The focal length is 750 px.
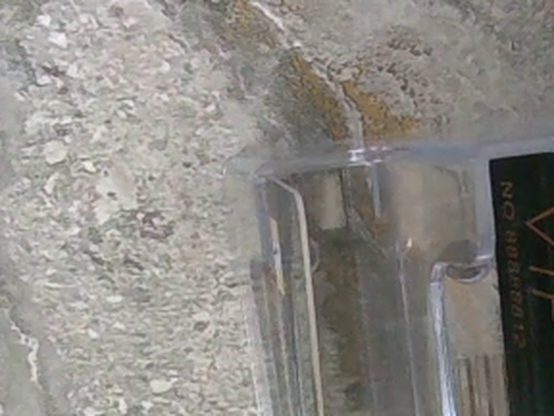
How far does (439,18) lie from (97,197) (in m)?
0.07

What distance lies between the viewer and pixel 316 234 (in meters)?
0.14

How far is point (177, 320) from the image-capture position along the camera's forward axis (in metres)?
0.14

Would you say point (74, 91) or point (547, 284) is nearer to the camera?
point (547, 284)

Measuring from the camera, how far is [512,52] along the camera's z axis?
0.436 ft

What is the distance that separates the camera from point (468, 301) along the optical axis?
130 mm

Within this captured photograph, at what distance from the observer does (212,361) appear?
0.14 m

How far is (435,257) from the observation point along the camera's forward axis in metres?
0.13

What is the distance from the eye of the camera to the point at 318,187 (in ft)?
0.44

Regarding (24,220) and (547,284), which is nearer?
(547,284)

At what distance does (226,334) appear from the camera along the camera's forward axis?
138mm

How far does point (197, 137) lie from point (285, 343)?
0.04 metres

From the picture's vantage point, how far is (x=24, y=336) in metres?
0.14

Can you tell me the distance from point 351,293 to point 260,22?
5.0cm

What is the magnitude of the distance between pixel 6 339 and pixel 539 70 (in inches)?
4.22

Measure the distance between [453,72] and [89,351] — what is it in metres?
0.08

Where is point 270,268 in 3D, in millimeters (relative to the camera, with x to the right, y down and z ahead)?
(-1, 11, 136)

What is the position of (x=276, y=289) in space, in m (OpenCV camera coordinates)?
(0.000, 0.015, 0.137)

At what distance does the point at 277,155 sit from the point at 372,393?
0.05 metres

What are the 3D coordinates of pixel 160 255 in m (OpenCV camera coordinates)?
(-0.021, 0.009, 0.136)
